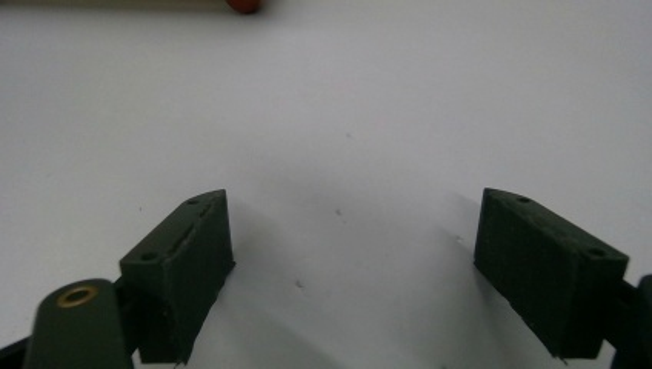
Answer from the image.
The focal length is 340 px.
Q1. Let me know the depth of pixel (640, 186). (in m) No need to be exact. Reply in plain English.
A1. In this image, the depth of pixel (640, 186) is roughly 0.12 m.

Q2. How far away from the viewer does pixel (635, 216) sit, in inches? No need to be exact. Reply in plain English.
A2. In this image, the depth of pixel (635, 216) is roughly 5 in.

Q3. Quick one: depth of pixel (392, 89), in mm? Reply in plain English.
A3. Pixel (392, 89) lies at roughly 142 mm from the camera.

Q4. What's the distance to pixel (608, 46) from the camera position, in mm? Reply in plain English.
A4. Pixel (608, 46) appears at a camera distance of 166 mm.

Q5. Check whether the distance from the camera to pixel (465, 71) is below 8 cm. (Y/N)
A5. N

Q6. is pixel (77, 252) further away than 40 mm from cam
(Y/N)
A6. Y

